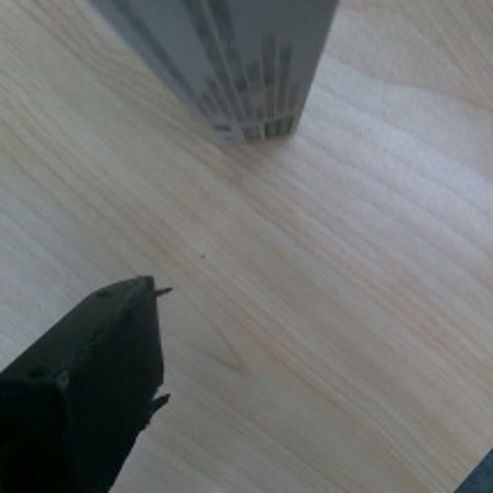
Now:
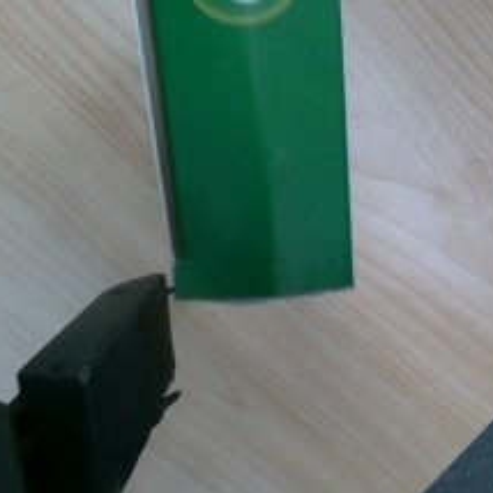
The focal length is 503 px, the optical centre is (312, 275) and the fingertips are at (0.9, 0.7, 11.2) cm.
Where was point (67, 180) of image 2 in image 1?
[19, 95]
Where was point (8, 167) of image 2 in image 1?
out of view
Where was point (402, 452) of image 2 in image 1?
[440, 425]
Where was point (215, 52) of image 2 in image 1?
out of view
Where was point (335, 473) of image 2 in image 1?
[359, 452]
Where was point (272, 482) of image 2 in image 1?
[284, 465]
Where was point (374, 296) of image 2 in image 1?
[398, 229]
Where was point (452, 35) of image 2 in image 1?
out of view
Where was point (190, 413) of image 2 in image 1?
[182, 382]
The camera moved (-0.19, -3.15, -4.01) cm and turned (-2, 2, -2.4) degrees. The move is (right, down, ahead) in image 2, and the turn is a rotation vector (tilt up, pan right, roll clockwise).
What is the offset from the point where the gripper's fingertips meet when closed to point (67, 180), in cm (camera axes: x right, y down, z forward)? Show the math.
Same point in image 1: (19, 95)
Lens distortion: small
Without the rotation = (19, 95) rotated by (2, -2, 2.4) degrees = (-1, 58)
Disparity in y = 58 - 180 = -122 px
Pixels from centre = 58 - 275 = -217 px
Depth = (focal length * move down - pixels from centre * move ahead) / disparity = (503 * (-3.15) - (-217) * (-4.01)) / (-122) = (-1584.45 - 870.17) / (-122) = -2454.62 / (-122) = 20.1 cm
Right of the camera = (x - centre x) * depth / focal length = (67 - 312) * 20.1 / 503 = -9.8 cm
Down from the camera = (y - centre y) * depth / focal length = (180 - 275) * 20.1 / 503 = -3.8 cm
From the fingertips = (right, down, depth) - fingertips = (-9.8, -3.8, 20.1) - (0.9, 0.7, 11.2) = (-10.7, -4.5, 8.9) cm
Is that point where the fingertips would close? no
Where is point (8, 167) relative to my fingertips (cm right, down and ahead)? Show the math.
Same point in image 1: out of view, so can't triangulate
Depth by eye: about 19.5 cm
Right of the camera: about -11.9 cm
Down from the camera: about -4.3 cm
From the fingertips = (right, down, depth) - fingertips = (-11.9, -4.3, 19.5) - (0.9, 0.7, 11.2) = (-12.8, -5.0, 8.3) cm
Is that point where the fingertips would close? no
